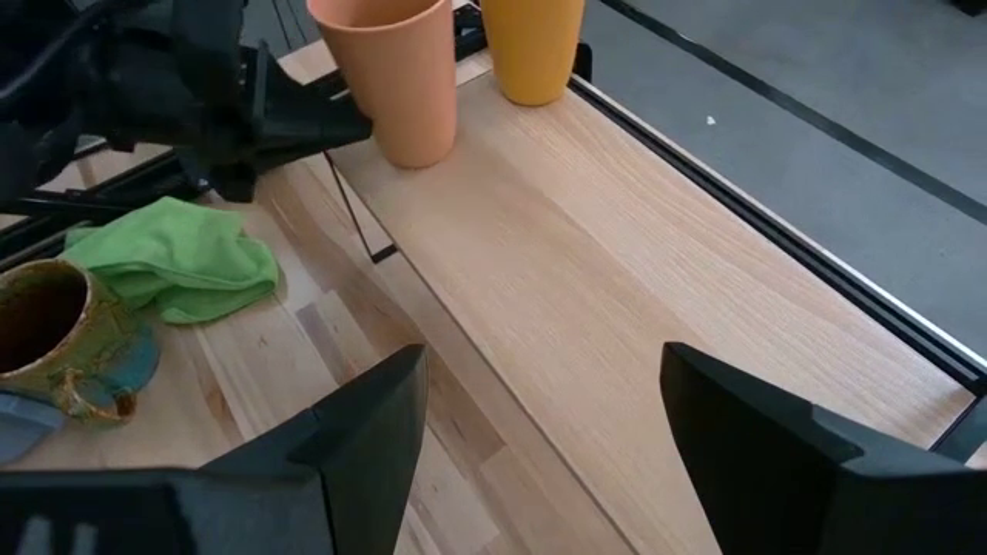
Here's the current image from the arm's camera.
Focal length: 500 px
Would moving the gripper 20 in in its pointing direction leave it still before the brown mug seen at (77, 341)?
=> No
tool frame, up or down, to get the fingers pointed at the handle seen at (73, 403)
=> For pointing at the handle seen at (73, 403), the required vertical shift in the end effector's frame is down.
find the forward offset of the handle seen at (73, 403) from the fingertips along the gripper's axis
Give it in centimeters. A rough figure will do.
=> Still 22 cm.
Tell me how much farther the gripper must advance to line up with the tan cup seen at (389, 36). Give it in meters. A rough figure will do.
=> 0.22 m along the approach axis.
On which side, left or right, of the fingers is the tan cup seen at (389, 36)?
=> Left, I think.
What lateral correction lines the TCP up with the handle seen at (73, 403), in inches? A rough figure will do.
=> Maybe 13 in left.
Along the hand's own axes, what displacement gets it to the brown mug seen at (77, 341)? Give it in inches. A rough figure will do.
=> You'd move 13 in left, 5 in down and 9 in forward.
